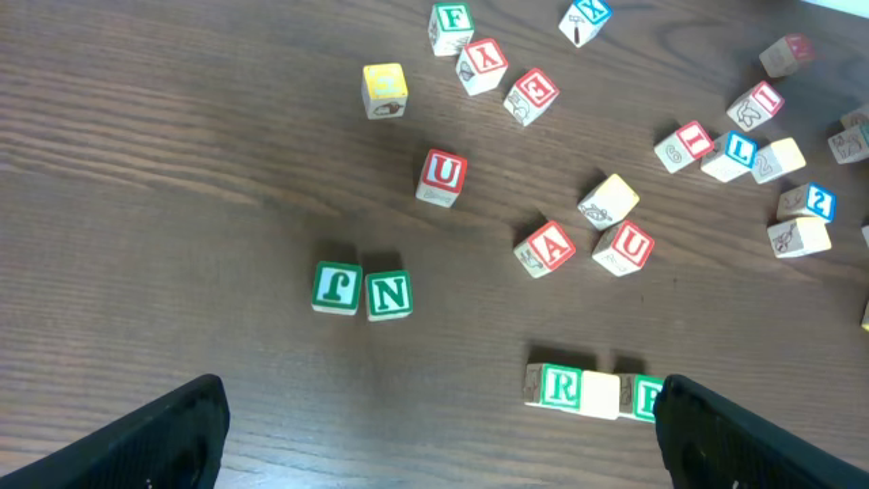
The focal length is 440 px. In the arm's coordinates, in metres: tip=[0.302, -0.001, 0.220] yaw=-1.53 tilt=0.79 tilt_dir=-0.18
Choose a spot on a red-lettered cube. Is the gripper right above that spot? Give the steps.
Red-lettered cube: pixel (547, 249)
Going straight down, the gripper lands at: (364, 389)
Gap right in the picture ≈ 0.128 m
Gap up in the picture ≈ 0.101 m
Picture right, in the arm's axes = (cos(yaw), sin(yaw)) = (cos(-1.53), sin(-1.53)) = (0.041, -0.999)
Picture up, in the arm's axes = (-sin(yaw), cos(yaw)) = (0.999, 0.041)
Move = gap right × picture right + gap up × picture up = 0.128 × (0.041, -0.999) + 0.101 × (0.999, 0.041) = (0.106, -0.124) m
Target = tip + move = (0.302, -0.001) + (0.106, -0.124) = (0.408, -0.125) m
Length of the move = √(0.106² + (-0.124)²) = 0.163 m
Lined up (within 0.02 m)? 0.163 ≥ 0.02, so no
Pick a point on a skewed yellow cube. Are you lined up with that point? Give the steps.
Skewed yellow cube: pixel (384, 86)
Going straight down, the gripper lands at: (364, 389)
Gap right in the picture ≈ 0.000 m
Gap up in the picture ≈ 0.223 m
Picture right, in the arm's axes = (cos(yaw), sin(yaw)) = (cos(-1.53), sin(-1.53)) = (0.041, -0.999)
Picture up, in the arm's axes = (-sin(yaw), cos(yaw)) = (0.999, 0.041)
Move = gap right × picture right + gap up × picture up = 0.000 × (0.041, -0.999) + 0.223 × (0.999, 0.041) = (0.223, 0.009) m
Target = tip + move = (0.302, -0.001) + (0.223, 0.009) = (0.525, 0.008) m
Length of the move = √(0.223² + 0.009²) = 0.223 m
Lined up (within 0.02 m)? 0.223 ≥ 0.02, so no
